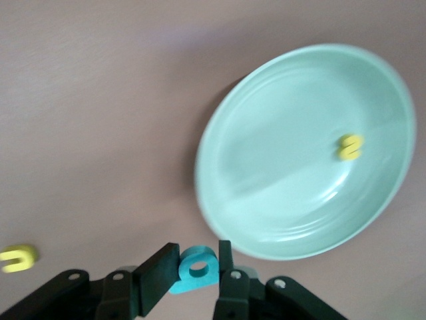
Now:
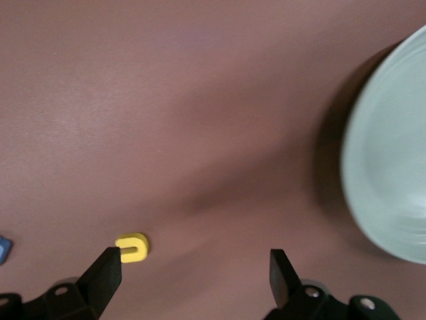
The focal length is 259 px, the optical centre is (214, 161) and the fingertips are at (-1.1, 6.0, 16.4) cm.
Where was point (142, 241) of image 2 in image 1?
[28, 252]
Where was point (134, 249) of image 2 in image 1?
[20, 259]
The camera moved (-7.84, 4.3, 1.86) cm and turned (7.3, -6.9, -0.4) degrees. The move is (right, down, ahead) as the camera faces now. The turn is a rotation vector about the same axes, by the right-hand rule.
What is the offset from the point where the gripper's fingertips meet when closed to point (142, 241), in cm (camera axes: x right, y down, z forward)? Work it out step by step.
Same point in image 1: (28, 252)
Lens distortion: small
Corrected for the turn = (28, 252) rotated by (-7.3, 6.9, 0.4) degrees = (63, 281)
Shift in x = 63 - 142 = -79 px
Pixels from centre = 63 - 214 = -151 px
Depth = (focal length × move right - pixels from centre × move ahead) / shift = (259 × (-7.84) - (-151) × 1.86) / (-79) = (-2030.56 - (-280.86)) / (-79) = -1749.7 / (-79) = 22.1 cm
Right of the camera = (x - centre x) × depth / focal length = (142 - 214) × 22.1 / 259 = -6.1 cm
Down from the camera = (y - centre y) × depth / focal length = (241 - 161) × 22.1 / 259 = 6.8 cm
Offset = (right, down, depth) - fingertips = (-6.1, 6.8, 22.1) - (-1.1, 6.0, 16.4) = (-5.0, 0.8, 5.7) cm
Between the fingers? no
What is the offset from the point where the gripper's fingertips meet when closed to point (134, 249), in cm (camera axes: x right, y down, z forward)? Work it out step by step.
Same point in image 1: (20, 259)
Lens distortion: small
Corrected for the turn = (20, 259) rotated by (-7.3, 6.9, 0.4) degrees = (55, 288)
Shift in x = 55 - 134 = -79 px
Pixels from centre = 55 - 214 = -159 px
Depth = (focal length × move right - pixels from centre × move ahead) / shift = (259 × (-7.84) - (-159) × 1.86) / (-79) = (-2030.56 - (-295.74)) / (-79) = -1734.82 / (-79) = 22.0 cm
Right of the camera = (x - centre x) × depth / focal length = (134 - 214) × 22.0 / 259 = -6.8 cm
Down from the camera = (y - centre y) × depth / focal length = (249 - 161) × 22.0 / 259 = 7.5 cm
Offset = (right, down, depth) - fingertips = (-6.8, 7.5, 22.0) - (-1.1, 6.0, 16.4) = (-5.7, 1.5, 5.6) cm
Between the fingers? no
